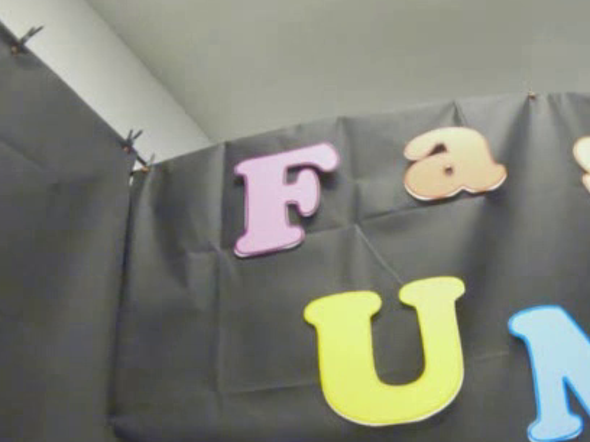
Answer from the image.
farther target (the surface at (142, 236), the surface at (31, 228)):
the surface at (142, 236)
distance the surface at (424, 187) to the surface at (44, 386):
3.4 ft
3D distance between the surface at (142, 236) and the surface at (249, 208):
1.1 ft
